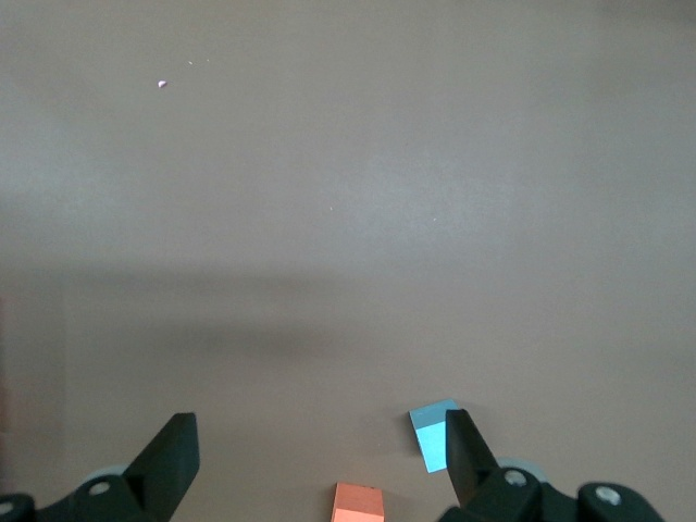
Is the blue block higher or lower than the gripper's aim point in the wrist camera, and by what distance? Roughly is fine.
=> Down by 18 cm.
State the lateral offset of the blue block with respect to the gripper tips. Roughly is fine.
=> Right by 12 cm.
